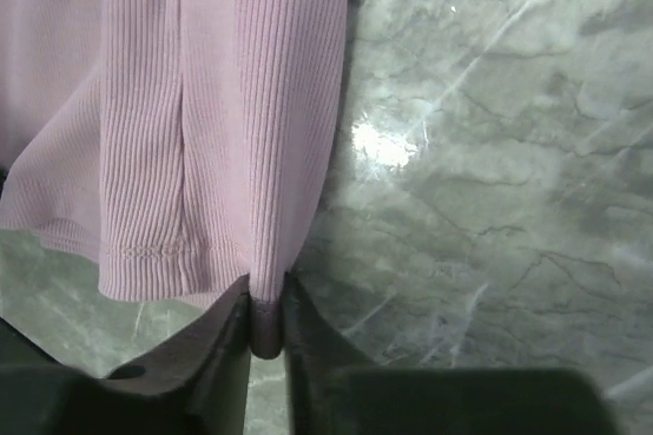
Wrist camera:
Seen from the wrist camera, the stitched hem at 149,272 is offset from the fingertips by 0.04 m to the left.
